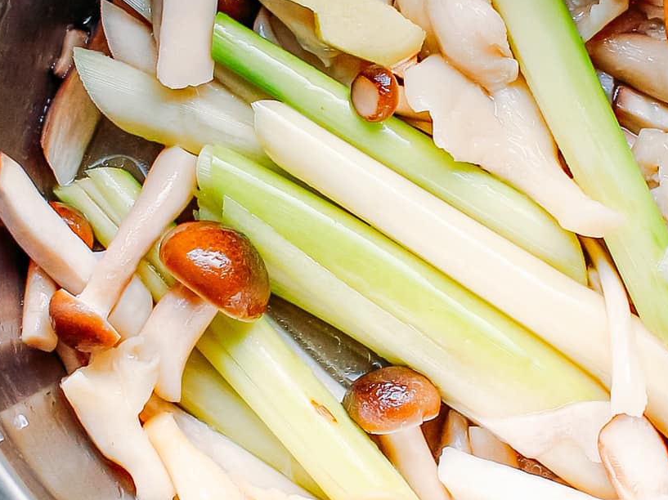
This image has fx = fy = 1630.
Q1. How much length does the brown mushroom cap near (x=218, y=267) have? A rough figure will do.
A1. About 22 mm.

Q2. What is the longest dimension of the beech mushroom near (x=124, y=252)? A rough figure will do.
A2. About 42 mm.

